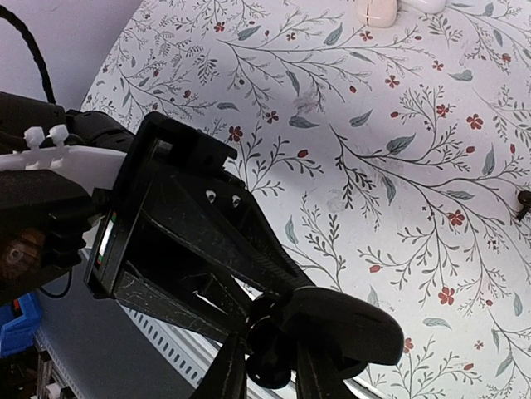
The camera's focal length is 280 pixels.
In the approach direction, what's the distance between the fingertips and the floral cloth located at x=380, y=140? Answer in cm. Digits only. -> 18.8
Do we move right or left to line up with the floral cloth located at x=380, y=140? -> right
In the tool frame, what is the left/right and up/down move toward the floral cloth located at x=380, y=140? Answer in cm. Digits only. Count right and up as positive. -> (10.8, 2.9)
